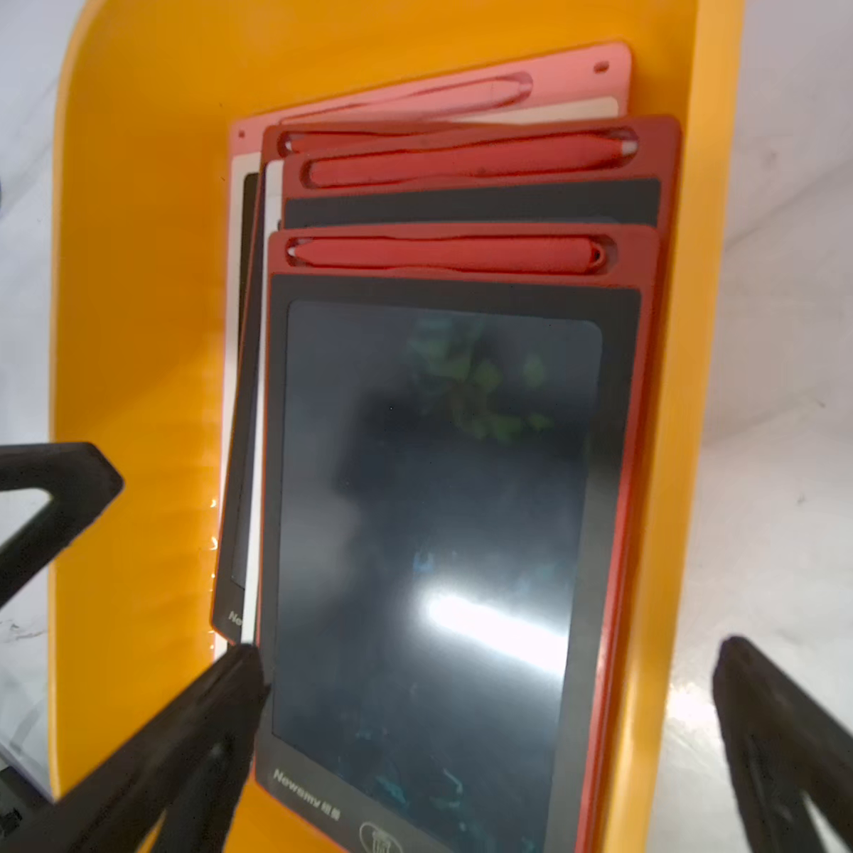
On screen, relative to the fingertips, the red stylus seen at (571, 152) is higher.
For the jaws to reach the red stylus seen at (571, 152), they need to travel 23 millimetres to the right, 88 millimetres up and 82 millimetres forward.
